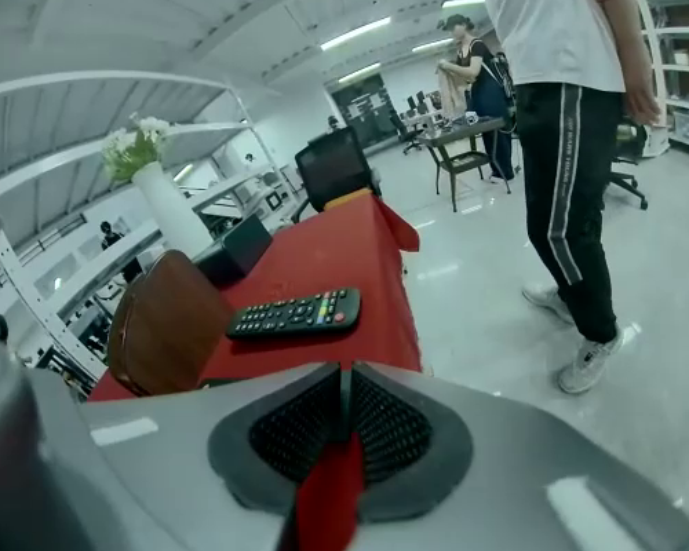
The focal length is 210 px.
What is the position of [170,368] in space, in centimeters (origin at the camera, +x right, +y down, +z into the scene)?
(-18.3, 10.1, 17.5)

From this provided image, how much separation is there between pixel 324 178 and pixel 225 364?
140.6cm

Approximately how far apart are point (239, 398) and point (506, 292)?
1200 mm

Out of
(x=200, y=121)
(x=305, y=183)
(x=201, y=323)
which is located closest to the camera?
(x=201, y=323)

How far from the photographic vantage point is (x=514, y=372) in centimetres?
65.0

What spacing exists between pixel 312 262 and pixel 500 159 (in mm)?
2144

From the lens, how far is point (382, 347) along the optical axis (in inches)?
5.75

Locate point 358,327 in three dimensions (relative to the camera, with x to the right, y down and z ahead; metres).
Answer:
(0.012, 0.043, 0.170)

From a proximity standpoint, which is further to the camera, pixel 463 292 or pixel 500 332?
pixel 463 292

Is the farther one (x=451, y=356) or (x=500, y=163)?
(x=500, y=163)

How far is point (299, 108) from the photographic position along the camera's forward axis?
4.170 meters

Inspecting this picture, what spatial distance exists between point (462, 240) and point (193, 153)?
2237mm

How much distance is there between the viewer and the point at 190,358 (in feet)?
0.660

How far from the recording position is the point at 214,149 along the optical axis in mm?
1610

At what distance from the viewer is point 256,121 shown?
4292mm

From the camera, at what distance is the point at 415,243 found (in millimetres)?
543

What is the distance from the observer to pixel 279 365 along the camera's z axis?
173 millimetres

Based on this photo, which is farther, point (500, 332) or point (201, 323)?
point (500, 332)

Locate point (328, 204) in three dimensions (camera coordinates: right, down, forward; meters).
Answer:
(-0.112, -0.495, 1.401)

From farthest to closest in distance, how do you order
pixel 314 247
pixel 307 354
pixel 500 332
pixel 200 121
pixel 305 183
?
pixel 200 121 → pixel 305 183 → pixel 500 332 → pixel 314 247 → pixel 307 354

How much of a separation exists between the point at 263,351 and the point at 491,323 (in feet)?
3.309

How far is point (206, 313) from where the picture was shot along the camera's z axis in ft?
0.785

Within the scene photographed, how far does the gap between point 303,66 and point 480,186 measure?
440.6 cm
